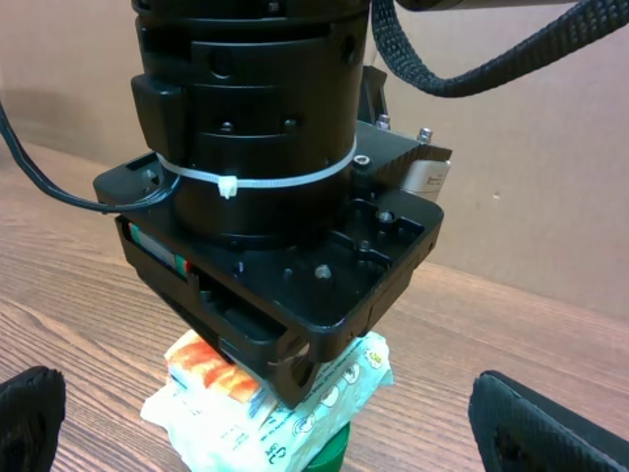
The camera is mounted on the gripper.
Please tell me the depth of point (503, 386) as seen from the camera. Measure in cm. 8.7 cm
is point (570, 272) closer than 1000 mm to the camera yes
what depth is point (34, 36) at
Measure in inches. 29.1 in
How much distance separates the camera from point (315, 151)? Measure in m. 0.099 m
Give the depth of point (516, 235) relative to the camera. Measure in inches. 22.9 in
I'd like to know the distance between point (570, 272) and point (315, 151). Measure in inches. 22.8 in
